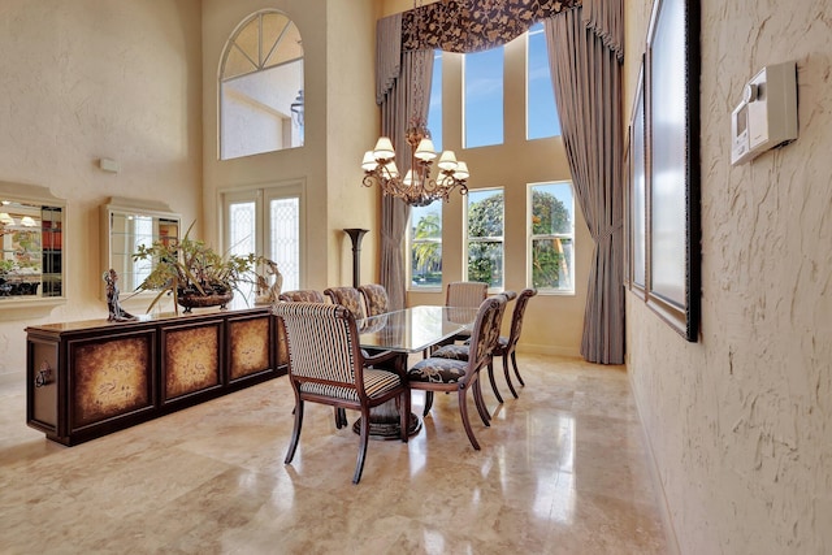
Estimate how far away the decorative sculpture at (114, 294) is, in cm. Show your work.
Edges: (104, 272), (124, 320)
Real span: about 38.6 cm
Span in pixels = sqrt((124 - 104)^2 + (320 - 272)^2) = 52 px
Focal length: about 400 px
Depth = focal length * real span / span in pixels = 400 * 38.6 / 52 = 296.9 cm
